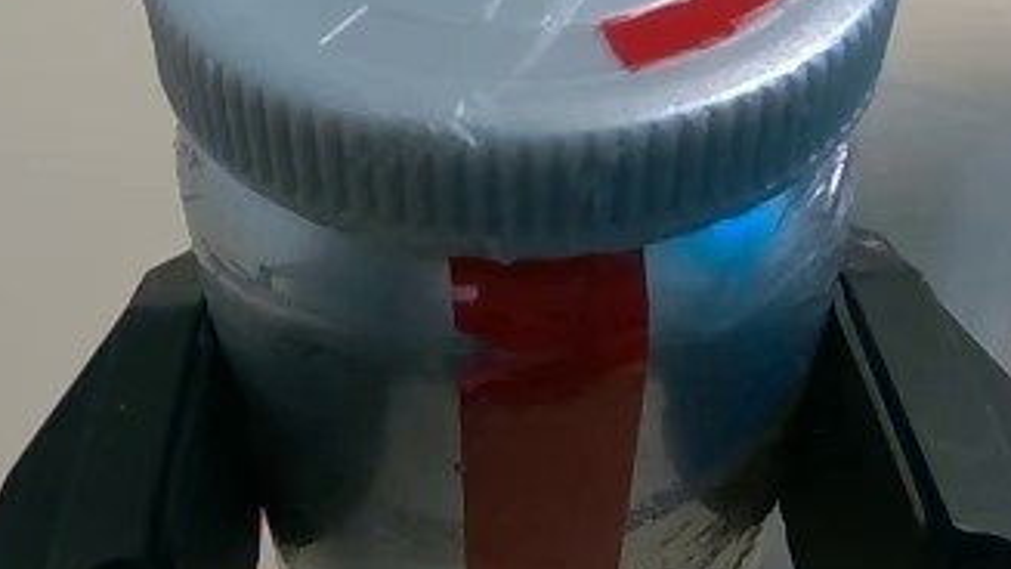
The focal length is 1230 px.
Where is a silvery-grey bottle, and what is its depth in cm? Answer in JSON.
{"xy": [524, 23], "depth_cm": 7.5}
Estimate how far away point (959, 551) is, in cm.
7.8
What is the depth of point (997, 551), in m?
0.077
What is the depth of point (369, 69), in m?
0.073
